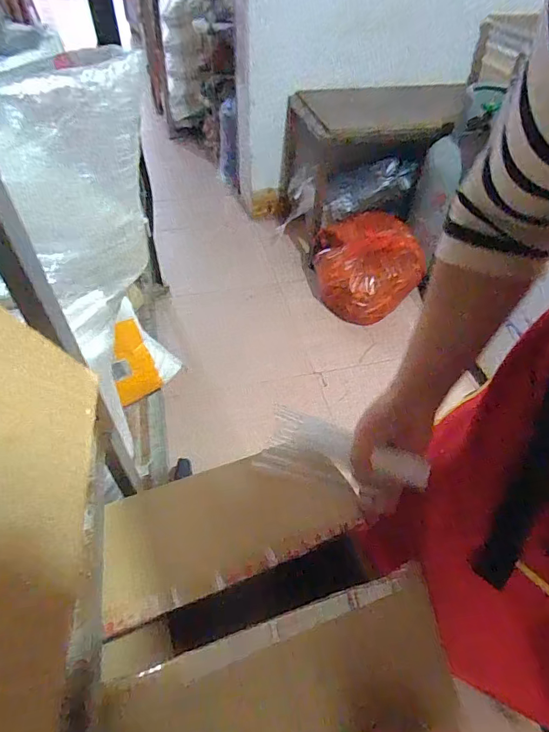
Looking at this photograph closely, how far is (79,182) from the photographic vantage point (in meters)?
0.333

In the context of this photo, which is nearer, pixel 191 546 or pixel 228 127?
pixel 191 546

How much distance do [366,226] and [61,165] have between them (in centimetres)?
146.9

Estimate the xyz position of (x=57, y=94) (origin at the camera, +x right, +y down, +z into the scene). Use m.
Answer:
(-0.145, -0.182, 0.291)

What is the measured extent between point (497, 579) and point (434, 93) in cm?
165.1

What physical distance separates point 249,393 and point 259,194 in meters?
1.159

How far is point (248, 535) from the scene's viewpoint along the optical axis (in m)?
0.465

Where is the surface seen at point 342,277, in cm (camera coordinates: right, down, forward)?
(25.3, -32.8, 160.4)

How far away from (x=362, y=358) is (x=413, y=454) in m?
1.097

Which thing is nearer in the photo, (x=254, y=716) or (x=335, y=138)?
(x=254, y=716)

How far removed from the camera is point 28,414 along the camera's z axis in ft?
0.651

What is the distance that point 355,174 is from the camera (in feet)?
5.615

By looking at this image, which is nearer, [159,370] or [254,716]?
[254,716]

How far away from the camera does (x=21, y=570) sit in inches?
6.53

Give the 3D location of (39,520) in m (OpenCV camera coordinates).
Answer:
(-0.097, 0.064, 0.178)

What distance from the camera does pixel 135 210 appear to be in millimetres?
389

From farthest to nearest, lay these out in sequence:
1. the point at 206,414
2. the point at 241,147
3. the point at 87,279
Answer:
the point at 241,147 → the point at 206,414 → the point at 87,279

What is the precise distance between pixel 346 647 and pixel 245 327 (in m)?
1.269

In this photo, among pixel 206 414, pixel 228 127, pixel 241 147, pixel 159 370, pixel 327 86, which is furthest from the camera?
pixel 228 127

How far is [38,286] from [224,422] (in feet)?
3.699

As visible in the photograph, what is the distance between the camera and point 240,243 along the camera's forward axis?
2005 millimetres

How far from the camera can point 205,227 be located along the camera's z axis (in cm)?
207.1

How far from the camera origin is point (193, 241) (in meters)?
2.039
